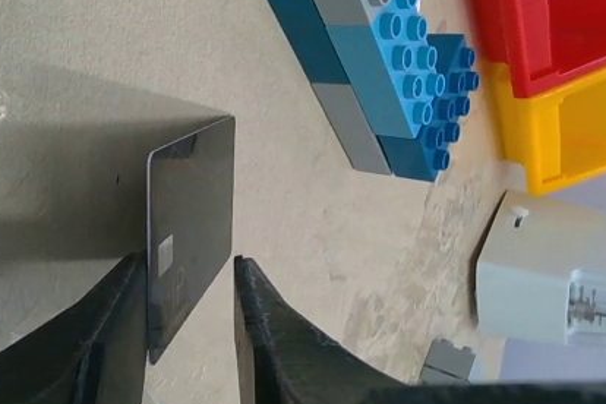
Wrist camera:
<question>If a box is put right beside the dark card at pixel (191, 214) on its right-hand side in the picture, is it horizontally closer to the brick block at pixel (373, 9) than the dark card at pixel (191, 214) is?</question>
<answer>yes</answer>
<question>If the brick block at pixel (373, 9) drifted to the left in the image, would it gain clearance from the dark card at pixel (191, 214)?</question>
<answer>no</answer>
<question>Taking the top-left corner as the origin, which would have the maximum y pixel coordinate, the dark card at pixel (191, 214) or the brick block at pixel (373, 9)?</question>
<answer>the dark card</answer>
